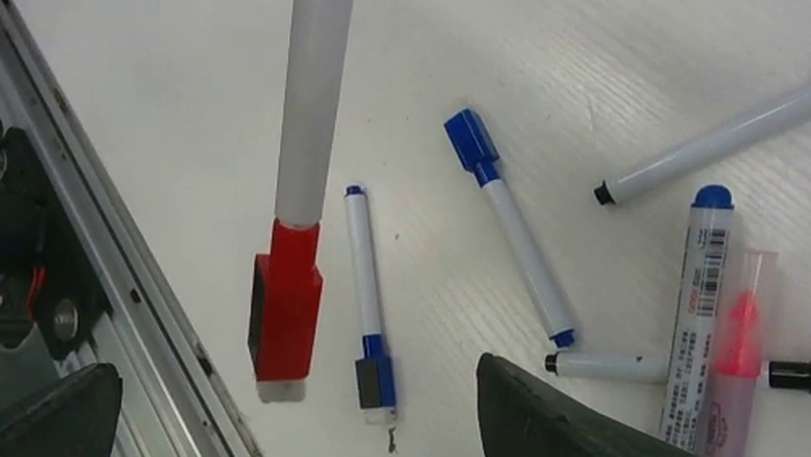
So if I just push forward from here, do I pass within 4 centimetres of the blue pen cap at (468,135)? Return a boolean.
false
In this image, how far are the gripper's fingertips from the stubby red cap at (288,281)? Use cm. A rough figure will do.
3 centimetres
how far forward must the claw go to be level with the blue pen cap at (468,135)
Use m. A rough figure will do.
0.13 metres
